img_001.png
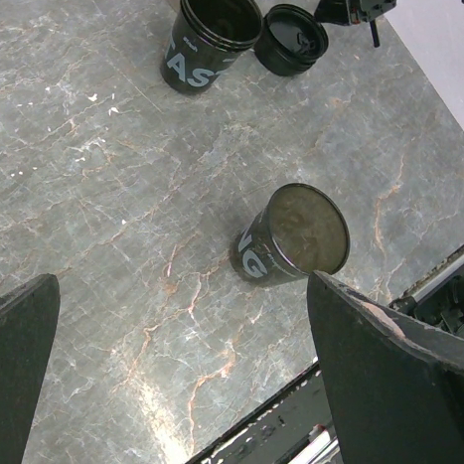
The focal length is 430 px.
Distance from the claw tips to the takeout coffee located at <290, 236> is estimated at twenty-three centimetres.
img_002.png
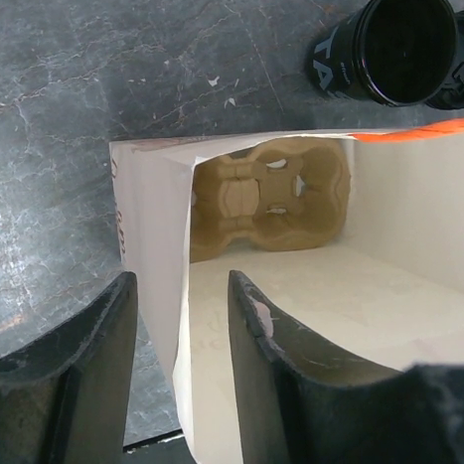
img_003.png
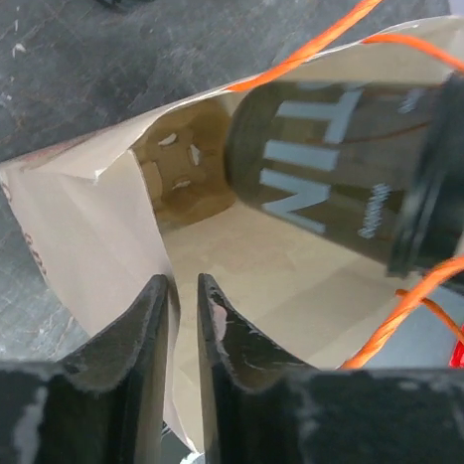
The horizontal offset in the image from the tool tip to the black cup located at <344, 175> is seven centimetres right.
